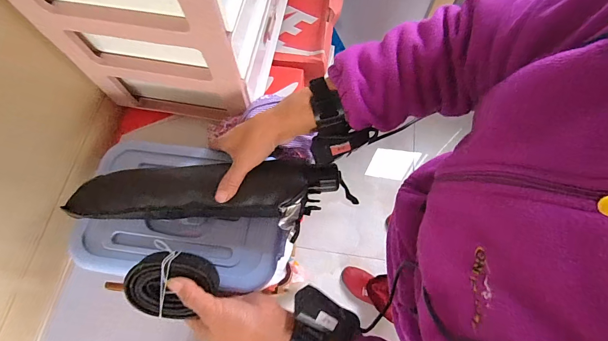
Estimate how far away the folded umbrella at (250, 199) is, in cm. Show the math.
Edge pixels: (63, 205), (350, 191)
Physical span ≈ 37.3 cm
Apparent span = √((350 - 63)² + (205 - 191)²) = 287 px
Focal length ≈ 330 px
Depth = focal length · physical span / apparent span = 330 · 37.3 / 287 = 42.9 cm
